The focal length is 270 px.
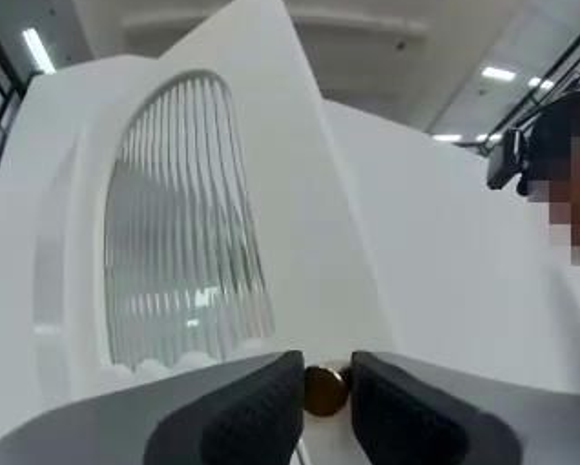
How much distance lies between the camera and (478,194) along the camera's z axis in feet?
4.746

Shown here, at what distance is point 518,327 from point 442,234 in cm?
64.4

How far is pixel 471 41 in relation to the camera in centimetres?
375.2

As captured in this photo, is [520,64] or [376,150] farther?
[520,64]

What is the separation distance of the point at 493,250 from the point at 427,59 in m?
5.047

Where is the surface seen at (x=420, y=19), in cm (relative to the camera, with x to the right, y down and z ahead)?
(223.2, -379.8, 374.0)

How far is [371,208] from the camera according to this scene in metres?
1.276

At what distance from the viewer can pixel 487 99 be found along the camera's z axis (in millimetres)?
4848

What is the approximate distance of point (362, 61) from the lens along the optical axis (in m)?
4.540

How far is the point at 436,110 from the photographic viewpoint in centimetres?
520.1

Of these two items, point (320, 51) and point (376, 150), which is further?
point (320, 51)

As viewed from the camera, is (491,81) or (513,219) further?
(491,81)

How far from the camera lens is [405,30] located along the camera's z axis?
12.952 ft

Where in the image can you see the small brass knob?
[325, 385]

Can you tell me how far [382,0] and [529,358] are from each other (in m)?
5.089

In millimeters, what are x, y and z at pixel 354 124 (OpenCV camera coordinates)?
(395, -671, 1598)

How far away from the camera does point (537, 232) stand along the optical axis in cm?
138.4

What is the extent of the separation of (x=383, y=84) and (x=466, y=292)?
5.279 m
